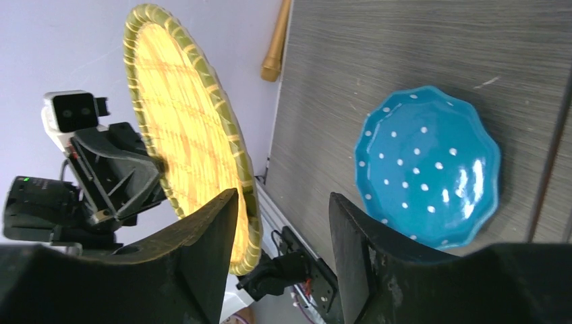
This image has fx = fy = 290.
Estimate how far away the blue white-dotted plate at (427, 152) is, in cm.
35.8
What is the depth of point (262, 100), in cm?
74.6
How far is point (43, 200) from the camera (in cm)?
32.5
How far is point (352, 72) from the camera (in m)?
0.459
